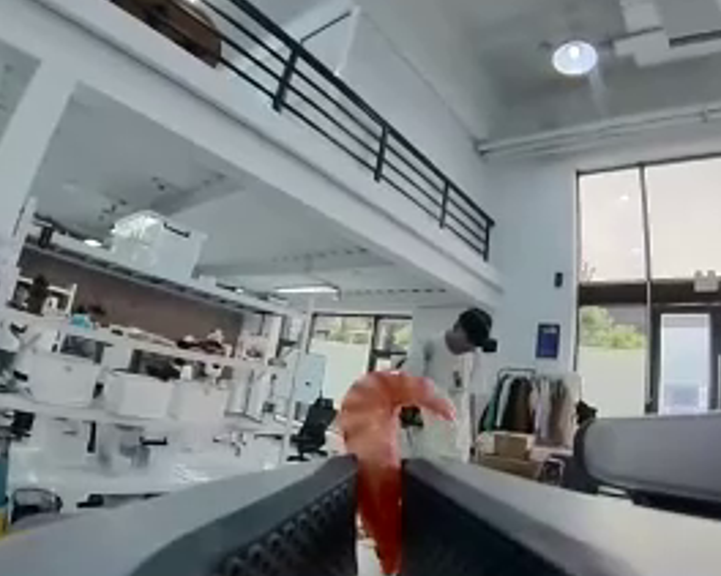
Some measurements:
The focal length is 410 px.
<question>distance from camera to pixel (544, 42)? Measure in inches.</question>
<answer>186.9 in from the camera.</answer>
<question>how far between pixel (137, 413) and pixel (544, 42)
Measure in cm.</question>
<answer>Straight line: 610.0 cm.</answer>
